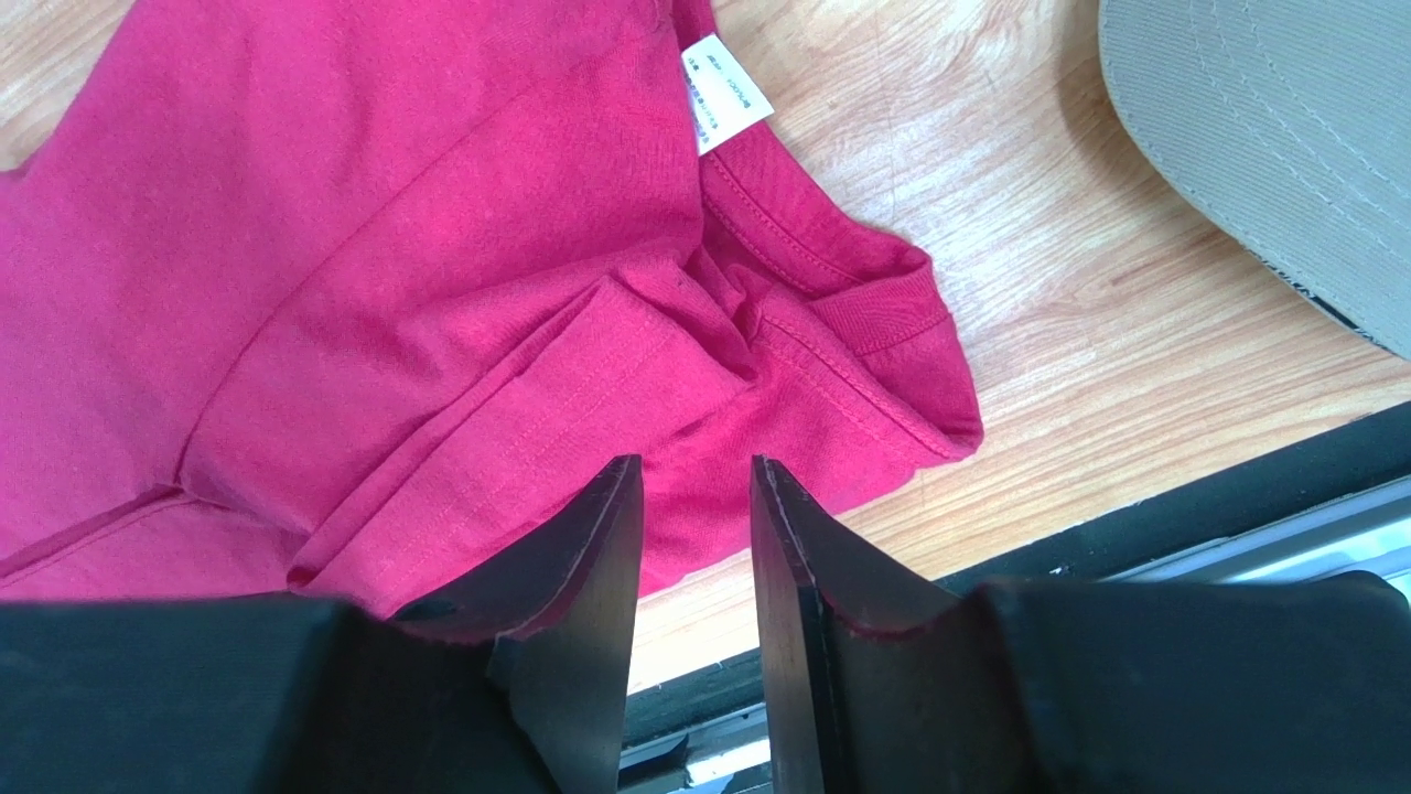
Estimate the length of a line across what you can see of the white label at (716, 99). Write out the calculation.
Real size ≈ 2.5 cm
Endpoints: (686, 48), (737, 133)
Size in the image = sqrt((737 - 686)^2 + (133 - 48)^2) = 99 px
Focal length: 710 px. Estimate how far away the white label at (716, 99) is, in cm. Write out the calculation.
Distance from the camera = focal length * real size / size in the image = 710 * 2.5 / 99 = 17.9 cm
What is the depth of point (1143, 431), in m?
0.22
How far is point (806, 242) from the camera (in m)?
0.21
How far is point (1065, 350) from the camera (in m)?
0.21
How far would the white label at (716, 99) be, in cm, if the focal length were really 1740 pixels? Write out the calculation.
Distance from the camera = focal length * real size / size in the image = 1740 * 2.5 / 99 = 43.9 cm
